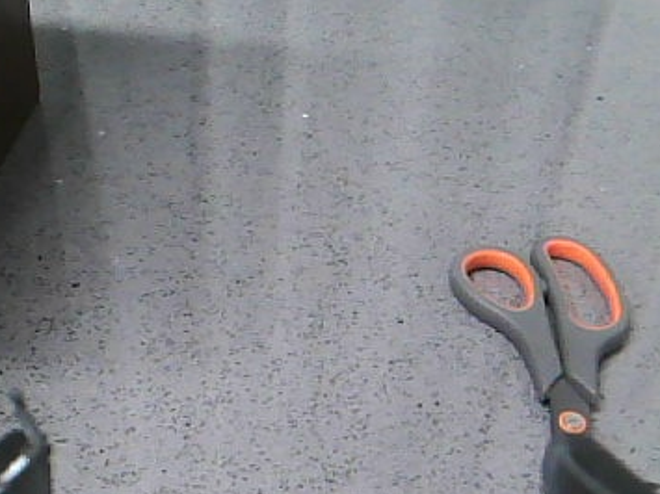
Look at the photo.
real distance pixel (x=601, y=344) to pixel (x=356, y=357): 0.11 metres
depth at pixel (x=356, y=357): 0.39 metres
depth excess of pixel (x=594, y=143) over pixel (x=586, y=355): 0.15 metres
